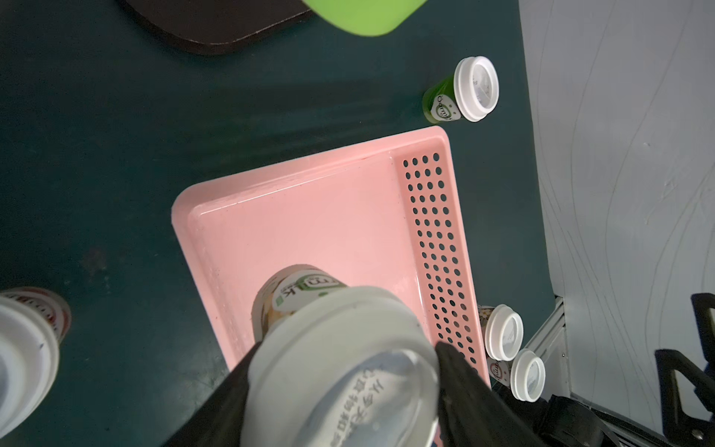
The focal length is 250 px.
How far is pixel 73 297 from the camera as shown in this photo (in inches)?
7.04

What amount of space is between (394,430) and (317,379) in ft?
0.14

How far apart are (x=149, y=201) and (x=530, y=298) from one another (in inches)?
26.57

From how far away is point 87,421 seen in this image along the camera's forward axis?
18.5 centimetres

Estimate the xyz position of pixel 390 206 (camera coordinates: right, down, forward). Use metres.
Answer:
(0.048, -0.012, 0.325)

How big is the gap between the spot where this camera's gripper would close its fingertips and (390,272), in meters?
0.24

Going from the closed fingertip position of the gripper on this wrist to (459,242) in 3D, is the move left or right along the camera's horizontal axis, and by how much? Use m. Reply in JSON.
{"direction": "right", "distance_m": 0.118}

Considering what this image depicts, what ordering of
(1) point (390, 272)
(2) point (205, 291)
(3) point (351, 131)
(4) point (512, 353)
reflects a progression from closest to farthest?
1. (2) point (205, 291)
2. (3) point (351, 131)
3. (1) point (390, 272)
4. (4) point (512, 353)

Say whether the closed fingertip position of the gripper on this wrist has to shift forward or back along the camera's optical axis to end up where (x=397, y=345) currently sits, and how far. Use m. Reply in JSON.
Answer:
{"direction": "back", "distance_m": 0.019}

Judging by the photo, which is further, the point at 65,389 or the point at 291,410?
the point at 65,389

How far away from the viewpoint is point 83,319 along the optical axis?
182 mm

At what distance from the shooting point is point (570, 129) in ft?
1.73

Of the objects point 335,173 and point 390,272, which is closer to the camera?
point 335,173

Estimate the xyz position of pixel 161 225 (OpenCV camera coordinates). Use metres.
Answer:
(-0.157, 0.007, 0.204)

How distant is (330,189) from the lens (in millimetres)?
278

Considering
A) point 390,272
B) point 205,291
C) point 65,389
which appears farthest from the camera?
point 390,272

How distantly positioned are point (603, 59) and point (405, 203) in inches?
19.07

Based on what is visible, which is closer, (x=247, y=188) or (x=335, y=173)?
(x=247, y=188)

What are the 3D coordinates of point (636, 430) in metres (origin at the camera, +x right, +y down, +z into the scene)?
(0.672, 0.475, 0.593)

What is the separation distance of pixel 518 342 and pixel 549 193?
0.39m

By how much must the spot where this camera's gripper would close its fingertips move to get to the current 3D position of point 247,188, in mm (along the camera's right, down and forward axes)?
(-68, -67, 65)

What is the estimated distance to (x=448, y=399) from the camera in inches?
3.26

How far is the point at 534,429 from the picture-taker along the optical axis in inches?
16.69

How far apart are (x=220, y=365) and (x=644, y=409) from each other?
36.14 inches

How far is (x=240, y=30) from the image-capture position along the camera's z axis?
0.21 meters

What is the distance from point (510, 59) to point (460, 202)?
29.4 cm

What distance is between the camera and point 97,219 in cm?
18.4
